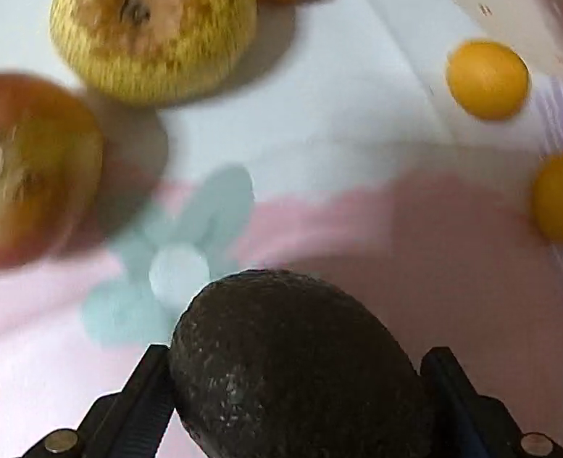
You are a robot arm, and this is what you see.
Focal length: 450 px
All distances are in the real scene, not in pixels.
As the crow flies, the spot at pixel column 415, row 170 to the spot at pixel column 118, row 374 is 13.1 centimetres.
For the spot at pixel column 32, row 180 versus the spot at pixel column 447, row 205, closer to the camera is the spot at pixel column 32, row 180.
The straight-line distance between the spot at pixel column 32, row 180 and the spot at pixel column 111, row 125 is 5.8 centimetres.
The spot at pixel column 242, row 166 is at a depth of 15.9 centimetres.
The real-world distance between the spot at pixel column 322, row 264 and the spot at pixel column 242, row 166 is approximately 4.5 centimetres.
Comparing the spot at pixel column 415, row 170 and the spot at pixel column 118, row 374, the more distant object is the spot at pixel column 415, row 170.
